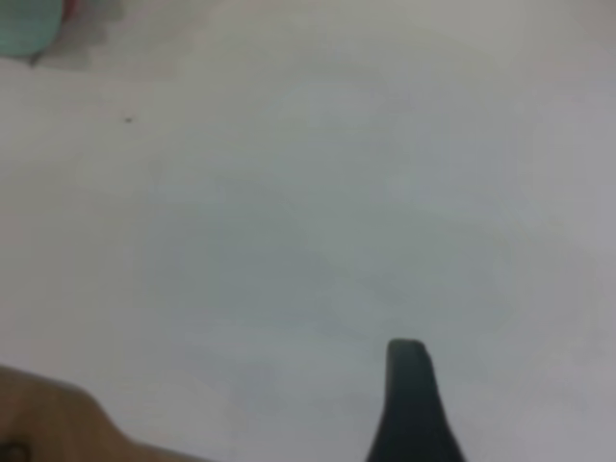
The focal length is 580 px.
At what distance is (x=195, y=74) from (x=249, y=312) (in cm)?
26.9

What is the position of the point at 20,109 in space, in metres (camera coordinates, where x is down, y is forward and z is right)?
(-0.121, 0.565, -0.269)

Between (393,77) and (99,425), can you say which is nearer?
(99,425)

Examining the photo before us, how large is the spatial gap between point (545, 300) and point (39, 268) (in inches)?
16.16

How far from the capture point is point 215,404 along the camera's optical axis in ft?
1.402

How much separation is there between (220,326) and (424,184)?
225mm

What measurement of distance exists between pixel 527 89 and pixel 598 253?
0.626ft

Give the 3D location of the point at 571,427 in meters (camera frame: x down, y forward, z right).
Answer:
(0.139, 0.428, 0.194)

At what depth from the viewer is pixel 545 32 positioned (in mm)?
644

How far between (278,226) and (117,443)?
0.210 metres

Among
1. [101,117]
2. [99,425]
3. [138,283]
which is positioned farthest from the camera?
[101,117]

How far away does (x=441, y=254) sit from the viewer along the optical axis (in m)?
0.498

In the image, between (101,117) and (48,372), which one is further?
(101,117)

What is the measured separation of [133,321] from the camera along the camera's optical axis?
1.501ft

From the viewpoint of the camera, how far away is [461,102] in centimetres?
58.8

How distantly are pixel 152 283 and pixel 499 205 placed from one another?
1.011 feet

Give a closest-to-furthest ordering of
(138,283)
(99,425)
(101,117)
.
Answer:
(99,425)
(138,283)
(101,117)

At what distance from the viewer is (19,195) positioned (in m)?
0.514

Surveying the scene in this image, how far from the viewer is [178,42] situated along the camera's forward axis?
0.619 m

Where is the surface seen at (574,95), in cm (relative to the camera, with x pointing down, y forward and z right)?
(-14.2, 59.6, 27.4)

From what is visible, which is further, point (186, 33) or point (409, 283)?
point (186, 33)

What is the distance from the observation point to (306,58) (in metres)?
0.614

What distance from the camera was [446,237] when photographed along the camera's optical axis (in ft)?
1.661
